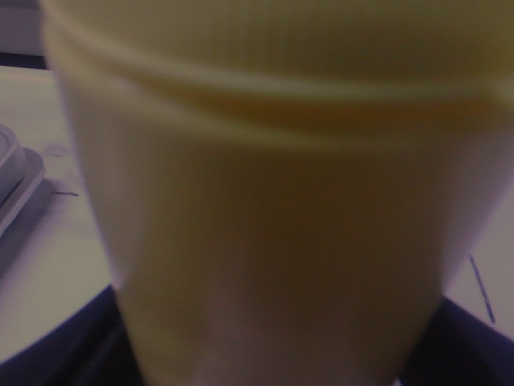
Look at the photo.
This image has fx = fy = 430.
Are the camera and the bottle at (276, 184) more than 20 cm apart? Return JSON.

{"estimate": false}

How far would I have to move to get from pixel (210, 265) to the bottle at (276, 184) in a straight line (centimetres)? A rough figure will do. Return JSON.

{"estimate_cm": 2}

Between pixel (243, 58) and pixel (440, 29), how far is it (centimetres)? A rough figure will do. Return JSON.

{"estimate_cm": 9}

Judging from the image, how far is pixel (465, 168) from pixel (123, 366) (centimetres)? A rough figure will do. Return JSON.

{"estimate_cm": 14}

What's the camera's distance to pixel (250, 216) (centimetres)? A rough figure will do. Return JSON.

{"estimate_cm": 8}

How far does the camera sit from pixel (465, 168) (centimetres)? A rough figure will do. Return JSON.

{"estimate_cm": 17}

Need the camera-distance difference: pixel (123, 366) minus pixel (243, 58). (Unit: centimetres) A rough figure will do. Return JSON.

{"estimate_cm": -3}

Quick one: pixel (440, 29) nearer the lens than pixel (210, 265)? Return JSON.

{"estimate": false}

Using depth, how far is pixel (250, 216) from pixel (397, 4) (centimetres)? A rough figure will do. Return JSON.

{"estimate_cm": 11}

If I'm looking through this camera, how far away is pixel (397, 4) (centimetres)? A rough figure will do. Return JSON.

{"estimate_cm": 15}

